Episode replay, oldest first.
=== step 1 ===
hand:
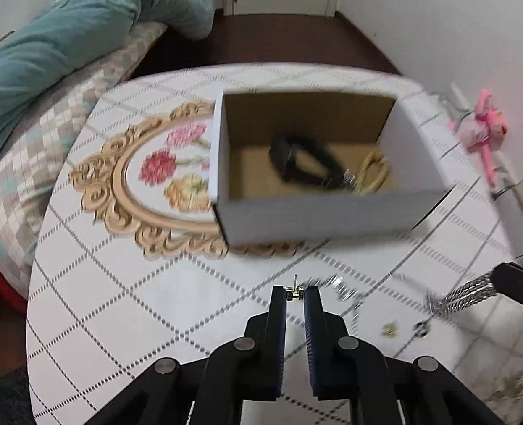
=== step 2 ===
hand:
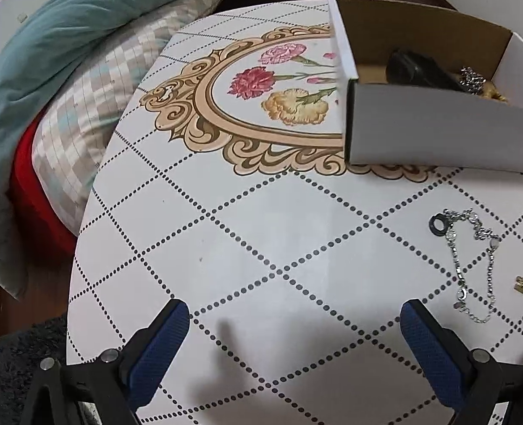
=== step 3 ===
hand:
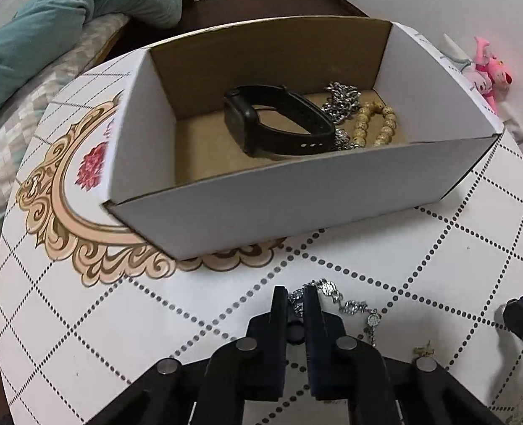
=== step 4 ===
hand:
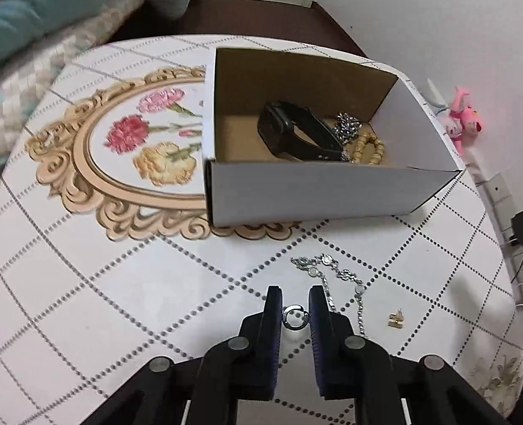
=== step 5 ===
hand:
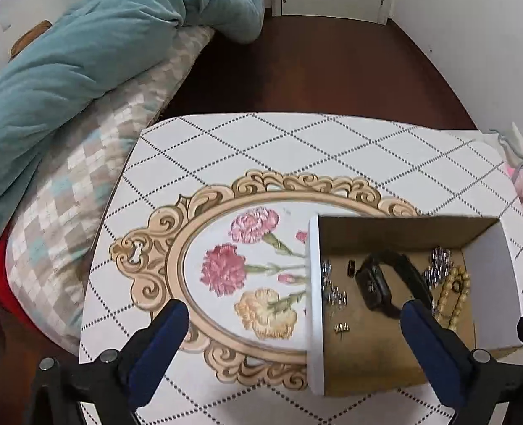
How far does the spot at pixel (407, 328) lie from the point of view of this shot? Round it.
9 centimeters
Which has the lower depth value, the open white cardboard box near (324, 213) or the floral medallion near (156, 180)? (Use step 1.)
the open white cardboard box
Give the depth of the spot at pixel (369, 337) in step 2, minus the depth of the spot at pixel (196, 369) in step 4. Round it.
5 centimeters
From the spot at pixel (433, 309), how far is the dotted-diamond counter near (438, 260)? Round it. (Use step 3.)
3 centimeters
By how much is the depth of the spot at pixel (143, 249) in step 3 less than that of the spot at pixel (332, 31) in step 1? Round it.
137 centimeters
